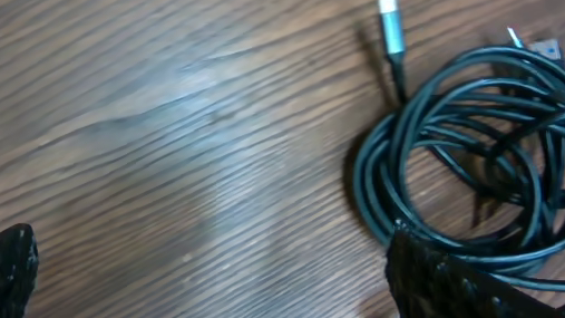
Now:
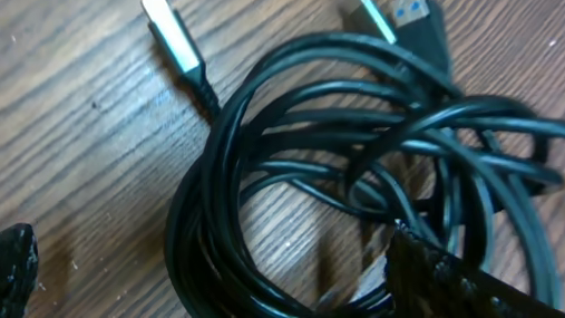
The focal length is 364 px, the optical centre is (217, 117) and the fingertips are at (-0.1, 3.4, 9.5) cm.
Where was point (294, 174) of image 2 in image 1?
[443, 142]
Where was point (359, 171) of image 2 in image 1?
[503, 147]
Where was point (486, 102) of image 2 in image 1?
out of view
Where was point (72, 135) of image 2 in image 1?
[293, 78]
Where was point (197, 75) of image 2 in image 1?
[397, 58]
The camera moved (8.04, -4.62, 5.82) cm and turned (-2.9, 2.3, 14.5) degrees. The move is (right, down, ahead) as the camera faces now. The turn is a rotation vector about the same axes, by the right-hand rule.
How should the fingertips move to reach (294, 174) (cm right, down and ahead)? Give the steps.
Match in image 1: (443, 142)
Lens distortion: small
With the camera's turn undone = (443, 142) rotated by (2.9, -2.3, -14.5) degrees = (421, 69)
Shift in x = 421 - 294 = 127 px
Pixels from centre = 421 - 217 = 204 px
Depth = (focal length · move right - pixels from centre · move ahead) / shift = (364 · 8.04 - 204 · 5.82) / 127 = (2926.56 - 1187.28) / 127 = 1739.28 / 127 = 13.7 cm
Right of the camera = (x - centre x) · depth / focal length = (294 - 217) · 13.7 / 364 = 2.9 cm
Down from the camera = (y - centre y) · depth / focal length = (174 - 117) · 13.7 / 364 = 2.1 cm
From the fingertips = (right, down, depth) - fingertips = (2.9, 2.1, 13.7) - (-0.1, 3.4, 9.5) = (3.0, -1.3, 4.2) cm
Between the fingers? no
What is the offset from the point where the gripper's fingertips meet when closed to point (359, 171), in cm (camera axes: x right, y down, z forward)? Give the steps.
Match in image 1: (503, 147)
Lens distortion: small
With the camera's turn undone = (503, 147) rotated by (2.9, -2.3, -14.5) degrees = (477, 59)
Shift in x = 477 - 359 = 118 px
Pixels from centre = 477 - 217 = 260 px
Depth = (focal length · move right - pixels from centre · move ahead) / shift = (364 · 8.04 - 260 · 5.82) / 118 = (2926.56 - 1513.2) / 118 = 1413.36 / 118 = 12.0 cm
Right of the camera = (x - centre x) · depth / focal length = (359 - 217) · 12.0 / 364 = 4.7 cm
Down from the camera = (y - centre y) · depth / focal length = (171 - 117) · 12.0 / 364 = 1.8 cm
From the fingertips = (right, down, depth) - fingertips = (4.7, 1.8, 12.0) - (-0.1, 3.4, 9.5) = (4.8, -1.6, 2.5) cm
Between the fingers? no
